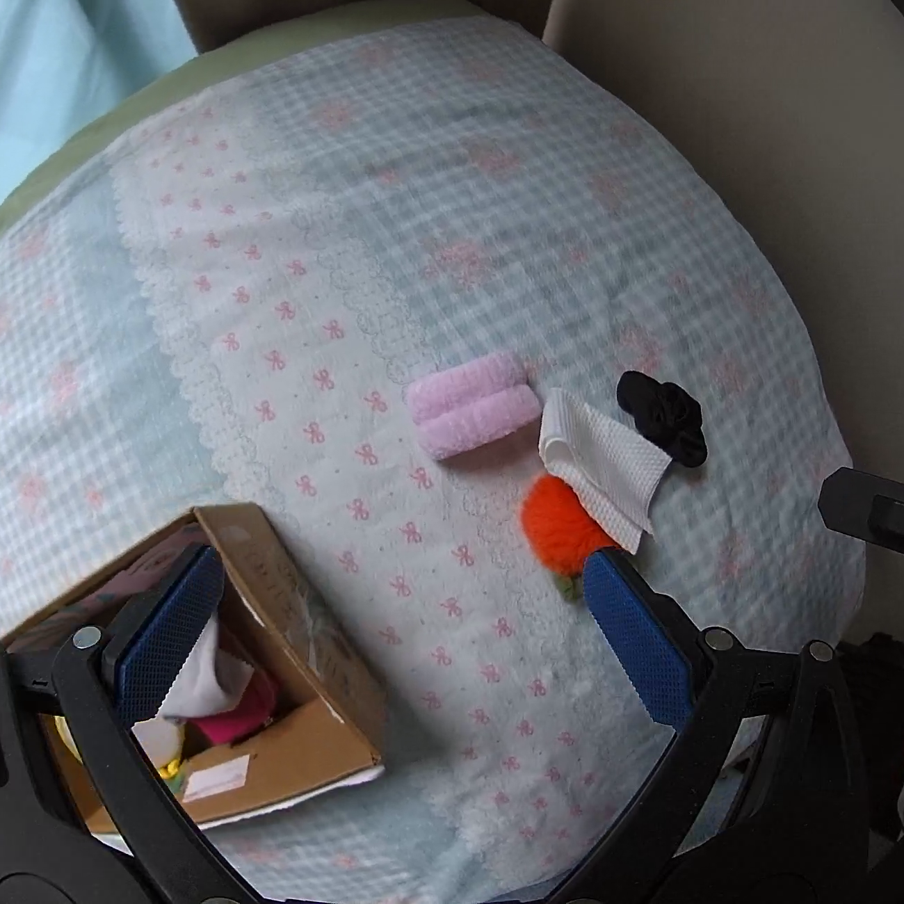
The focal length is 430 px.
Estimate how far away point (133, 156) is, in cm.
32.7
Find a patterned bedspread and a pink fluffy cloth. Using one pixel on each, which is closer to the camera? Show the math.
Patterned bedspread: pixel (217, 312), depth ≈ 30.6 cm
Pink fluffy cloth: pixel (475, 403), depth ≈ 25.8 cm
Comparison: 25.8 < 30.6
Closer to the camera: pink fluffy cloth
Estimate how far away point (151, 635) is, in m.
0.072
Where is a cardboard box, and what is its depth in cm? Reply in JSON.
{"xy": [321, 742], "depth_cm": 20.5}
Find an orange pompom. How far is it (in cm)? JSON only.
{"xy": [557, 526], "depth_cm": 23.6}
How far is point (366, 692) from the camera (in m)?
0.227
